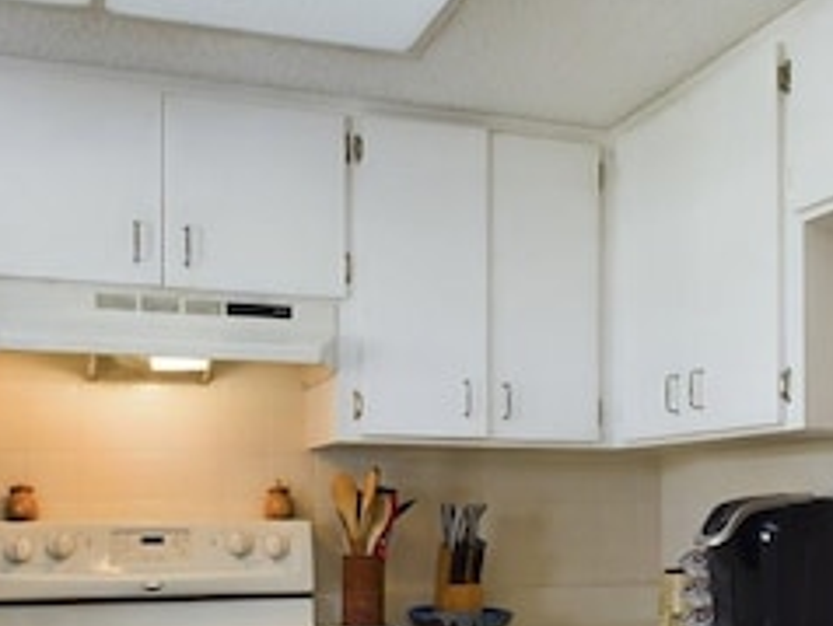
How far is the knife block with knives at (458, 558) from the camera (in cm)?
311.7
